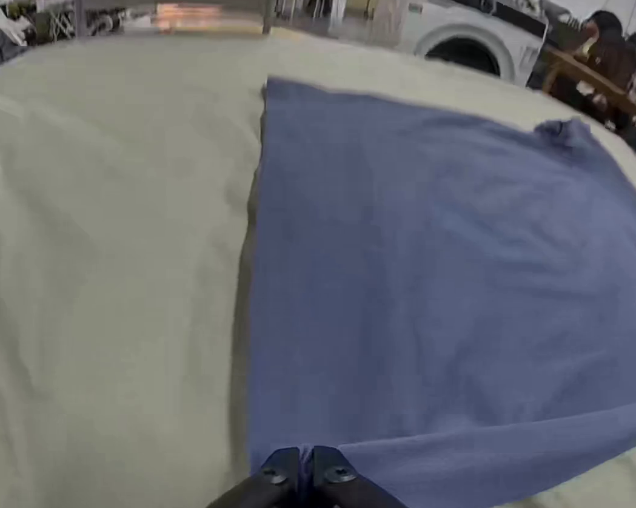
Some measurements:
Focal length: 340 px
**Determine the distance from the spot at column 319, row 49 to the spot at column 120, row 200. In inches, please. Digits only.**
24.9

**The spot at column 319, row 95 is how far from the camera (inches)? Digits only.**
15.3

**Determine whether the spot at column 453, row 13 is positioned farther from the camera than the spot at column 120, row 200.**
yes

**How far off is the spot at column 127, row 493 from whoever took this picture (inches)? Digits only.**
4.2

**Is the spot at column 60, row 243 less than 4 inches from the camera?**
no

